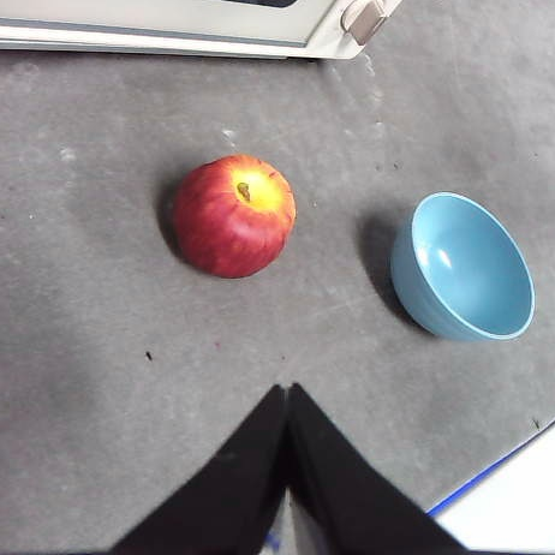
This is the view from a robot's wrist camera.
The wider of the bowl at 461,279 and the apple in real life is the bowl.
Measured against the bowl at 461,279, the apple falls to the left in the image.
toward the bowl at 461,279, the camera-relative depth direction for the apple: farther
